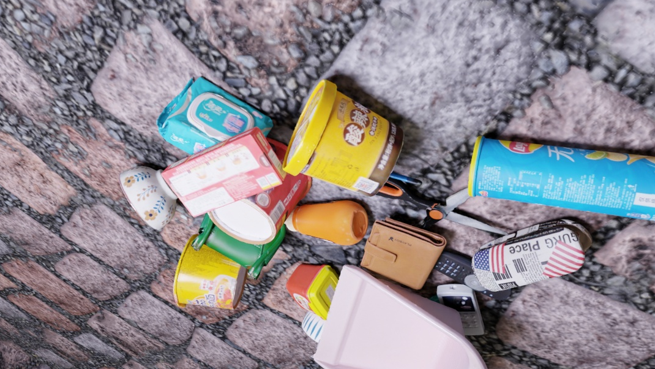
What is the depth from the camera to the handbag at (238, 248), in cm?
91.6
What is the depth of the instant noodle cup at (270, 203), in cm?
82.2
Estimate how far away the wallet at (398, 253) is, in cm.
84.6
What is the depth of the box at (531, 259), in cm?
74.6
